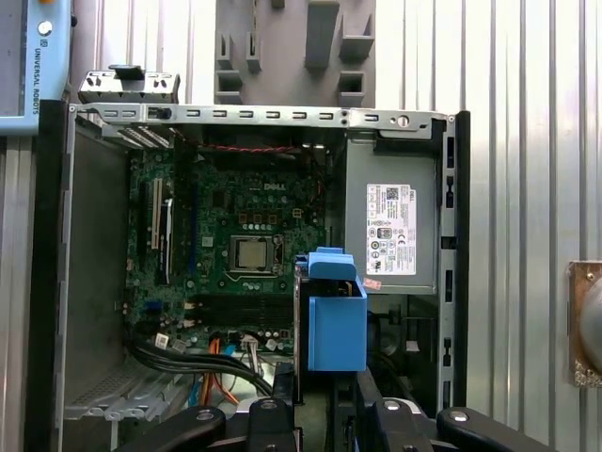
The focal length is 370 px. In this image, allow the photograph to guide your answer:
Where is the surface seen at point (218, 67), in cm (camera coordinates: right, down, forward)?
(-10.5, -20.8, 47.1)

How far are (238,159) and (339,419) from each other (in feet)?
0.887

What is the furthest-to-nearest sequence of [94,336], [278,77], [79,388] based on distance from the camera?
[278,77], [94,336], [79,388]

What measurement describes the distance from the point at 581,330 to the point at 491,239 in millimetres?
155

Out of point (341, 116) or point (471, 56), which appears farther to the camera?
point (471, 56)

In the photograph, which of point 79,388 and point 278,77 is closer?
point 79,388

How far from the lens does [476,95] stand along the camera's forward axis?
48.5 cm

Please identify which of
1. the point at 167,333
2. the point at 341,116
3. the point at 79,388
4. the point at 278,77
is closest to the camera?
the point at 341,116

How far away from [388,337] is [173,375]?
0.258 metres

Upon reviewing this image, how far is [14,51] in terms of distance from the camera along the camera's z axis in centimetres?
45.0

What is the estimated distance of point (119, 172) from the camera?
440 mm

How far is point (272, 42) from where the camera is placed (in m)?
0.477

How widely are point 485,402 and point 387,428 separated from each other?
46.5cm

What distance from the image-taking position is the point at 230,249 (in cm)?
45.3

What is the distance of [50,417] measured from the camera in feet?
0.979

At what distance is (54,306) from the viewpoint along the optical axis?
300mm

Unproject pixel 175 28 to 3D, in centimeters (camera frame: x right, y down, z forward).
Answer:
(-16.5, -26.4, 48.3)

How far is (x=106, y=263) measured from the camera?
414 mm

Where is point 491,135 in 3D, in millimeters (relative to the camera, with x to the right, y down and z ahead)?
(249, -125, 483)

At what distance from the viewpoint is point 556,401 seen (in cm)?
47.2

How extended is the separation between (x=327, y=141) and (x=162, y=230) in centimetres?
19.3

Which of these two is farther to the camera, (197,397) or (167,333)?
(167,333)

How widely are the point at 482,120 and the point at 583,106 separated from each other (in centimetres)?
13.7
